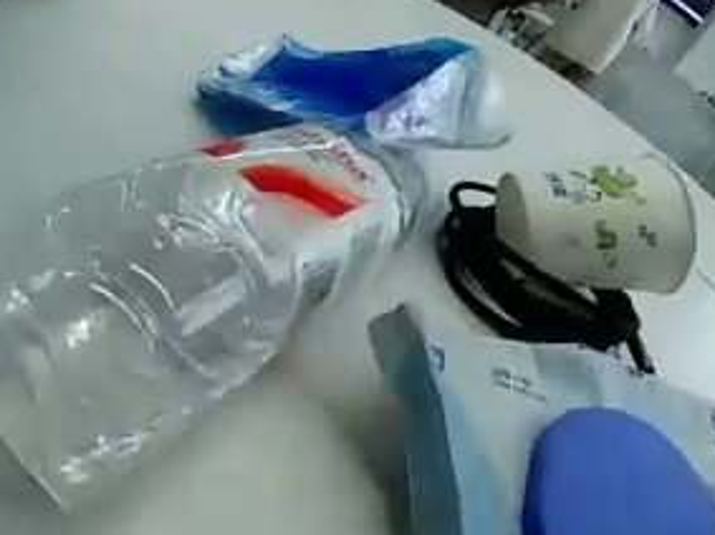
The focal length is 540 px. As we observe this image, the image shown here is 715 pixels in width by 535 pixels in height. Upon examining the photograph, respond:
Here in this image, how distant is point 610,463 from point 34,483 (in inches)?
6.76

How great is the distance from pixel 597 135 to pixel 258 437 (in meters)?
0.674

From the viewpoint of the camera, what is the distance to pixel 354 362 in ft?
0.559

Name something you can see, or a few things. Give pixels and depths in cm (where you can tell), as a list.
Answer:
- black cable (531,299)
- clear bottle (185,291)
- paper cup (605,225): 20.8 cm

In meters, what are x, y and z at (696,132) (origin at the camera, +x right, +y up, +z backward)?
(1.026, 0.487, -1.407)

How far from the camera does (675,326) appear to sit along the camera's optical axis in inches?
12.37

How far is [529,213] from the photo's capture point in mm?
212

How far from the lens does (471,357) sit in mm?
172

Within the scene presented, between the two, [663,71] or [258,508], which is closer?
[258,508]

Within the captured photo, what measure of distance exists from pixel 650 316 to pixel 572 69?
2620 millimetres

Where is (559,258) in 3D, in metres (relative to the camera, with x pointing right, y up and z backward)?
(0.084, 0.006, -0.214)

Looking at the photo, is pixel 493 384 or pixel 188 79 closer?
pixel 493 384

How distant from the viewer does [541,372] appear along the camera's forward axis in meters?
0.182

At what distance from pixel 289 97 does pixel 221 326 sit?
0.156 meters

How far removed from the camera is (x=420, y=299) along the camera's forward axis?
21.0 cm

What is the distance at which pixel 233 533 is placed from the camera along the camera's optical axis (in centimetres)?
11.2

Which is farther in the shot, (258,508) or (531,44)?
(531,44)

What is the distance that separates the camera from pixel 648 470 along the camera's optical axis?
15.9 centimetres
